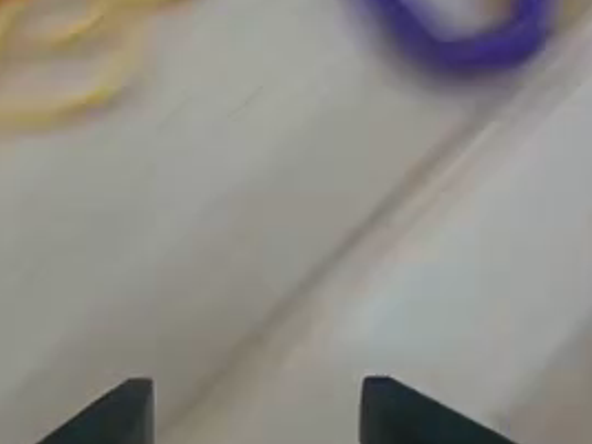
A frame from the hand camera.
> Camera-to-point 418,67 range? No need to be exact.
That's 0.19m.
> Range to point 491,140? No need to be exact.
That's 0.19m.
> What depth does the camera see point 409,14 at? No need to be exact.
That's 0.18m.
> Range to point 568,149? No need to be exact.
About 0.19m.
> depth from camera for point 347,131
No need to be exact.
Its depth is about 0.18m.
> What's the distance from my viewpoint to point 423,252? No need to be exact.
The depth is 0.18m.
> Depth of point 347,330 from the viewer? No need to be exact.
Around 0.17m.
